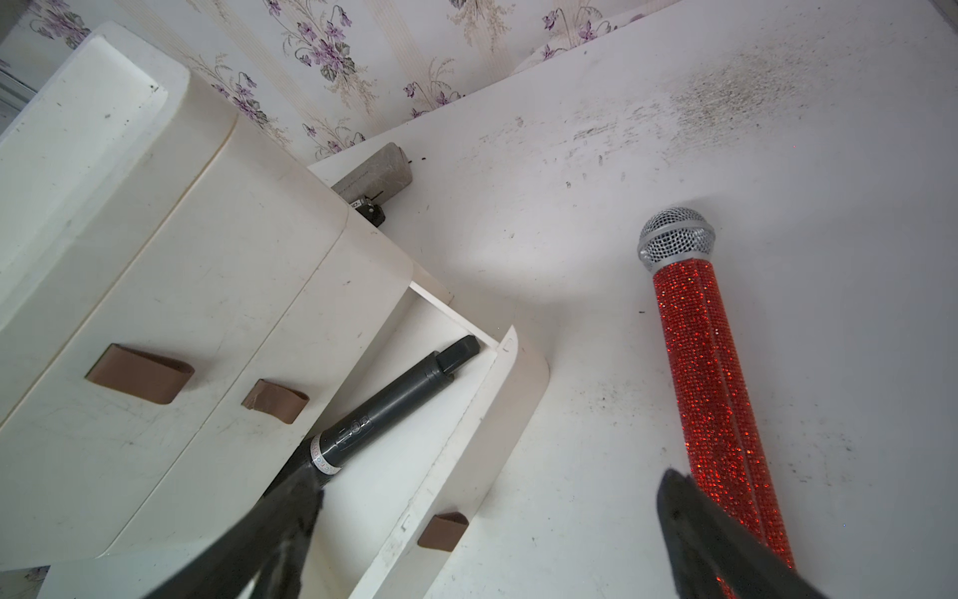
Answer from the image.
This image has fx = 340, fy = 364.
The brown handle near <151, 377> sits 21 cm from the gripper's fingertips.
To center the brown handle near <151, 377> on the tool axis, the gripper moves 19 cm to the left and 3 cm down.
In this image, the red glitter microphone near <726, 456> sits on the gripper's right.
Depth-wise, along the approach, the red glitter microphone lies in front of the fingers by 7 cm.
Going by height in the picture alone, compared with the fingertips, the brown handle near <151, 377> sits higher.
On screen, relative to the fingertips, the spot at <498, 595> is lower.
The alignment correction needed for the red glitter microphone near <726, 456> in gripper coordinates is 14 cm to the right and 7 cm down.
